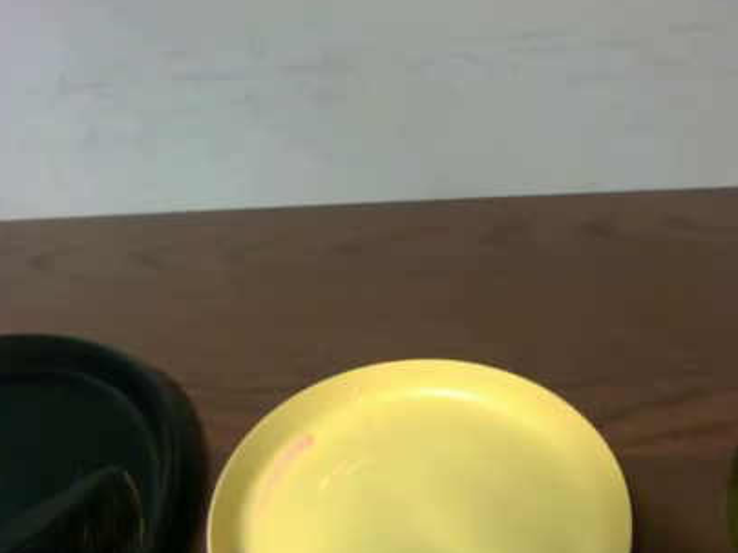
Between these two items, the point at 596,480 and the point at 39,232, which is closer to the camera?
the point at 596,480

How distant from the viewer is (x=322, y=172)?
634 millimetres

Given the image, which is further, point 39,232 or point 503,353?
point 39,232

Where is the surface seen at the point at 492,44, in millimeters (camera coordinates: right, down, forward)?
(116, -217, 549)

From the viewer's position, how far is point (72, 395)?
396mm

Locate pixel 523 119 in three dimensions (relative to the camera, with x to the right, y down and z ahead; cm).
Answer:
(15.4, -15.5, 57.8)

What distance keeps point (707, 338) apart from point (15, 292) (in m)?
0.57

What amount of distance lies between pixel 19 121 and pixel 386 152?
15.17 inches

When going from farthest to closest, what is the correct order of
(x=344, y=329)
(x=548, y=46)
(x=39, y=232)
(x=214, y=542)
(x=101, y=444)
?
(x=39, y=232) → (x=548, y=46) → (x=344, y=329) → (x=101, y=444) → (x=214, y=542)

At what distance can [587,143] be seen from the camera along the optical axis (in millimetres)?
581

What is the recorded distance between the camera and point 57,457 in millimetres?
349

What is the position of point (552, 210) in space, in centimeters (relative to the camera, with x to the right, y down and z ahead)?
(18.5, -6.6, 58.2)

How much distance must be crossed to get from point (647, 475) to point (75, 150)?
62.9 centimetres

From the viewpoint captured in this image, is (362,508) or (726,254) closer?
(362,508)

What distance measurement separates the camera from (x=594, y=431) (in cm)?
28.9

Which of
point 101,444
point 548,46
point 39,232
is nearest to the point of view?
point 101,444

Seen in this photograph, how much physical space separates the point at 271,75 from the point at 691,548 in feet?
1.72

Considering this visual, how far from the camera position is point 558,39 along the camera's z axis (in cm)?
53.9

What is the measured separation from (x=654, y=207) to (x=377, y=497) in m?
0.43

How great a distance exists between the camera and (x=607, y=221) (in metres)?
0.55

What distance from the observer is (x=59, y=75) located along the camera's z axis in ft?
2.03

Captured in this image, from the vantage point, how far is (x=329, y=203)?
65.2 cm

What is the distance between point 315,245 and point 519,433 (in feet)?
1.01
